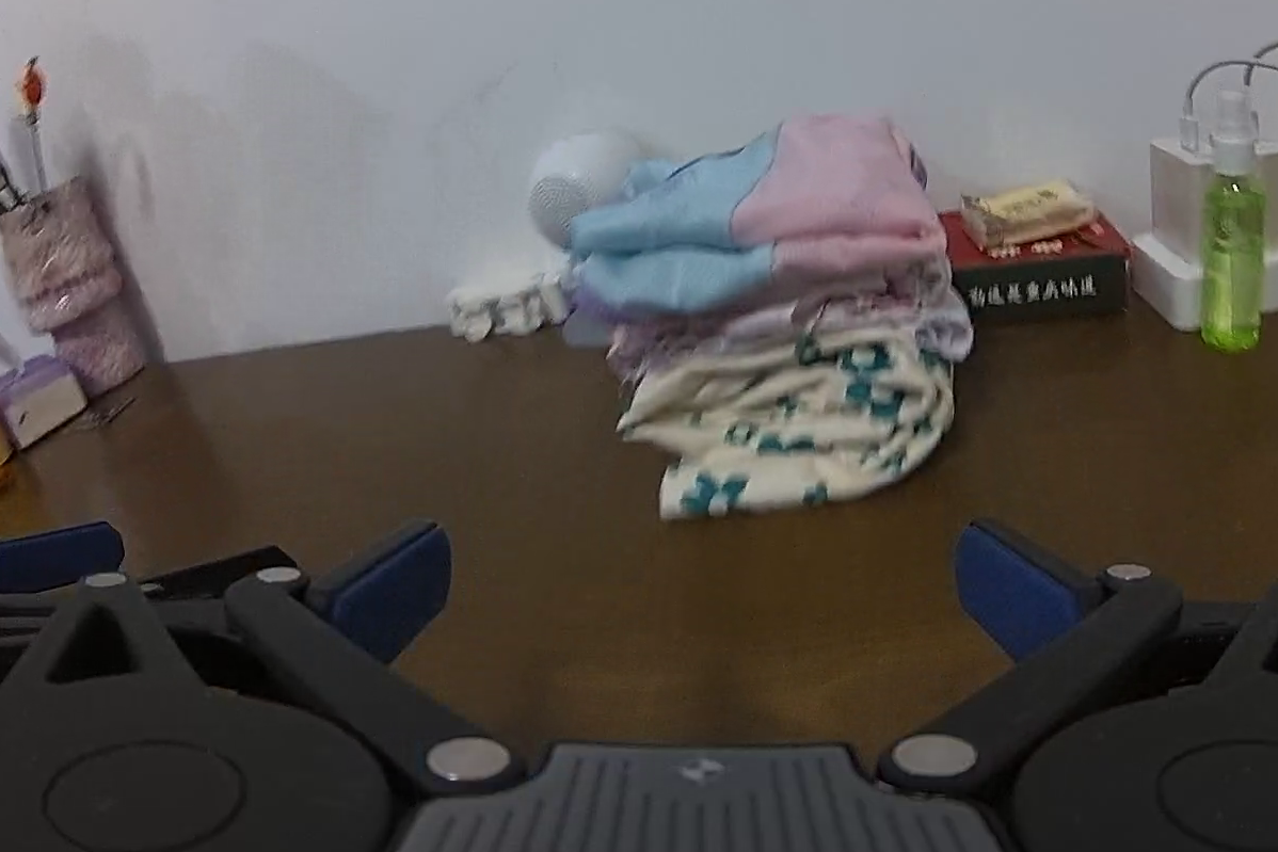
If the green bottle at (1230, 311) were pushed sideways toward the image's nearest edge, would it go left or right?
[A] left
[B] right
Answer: [B] right
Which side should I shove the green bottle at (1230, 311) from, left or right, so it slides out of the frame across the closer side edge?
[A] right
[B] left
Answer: [B] left
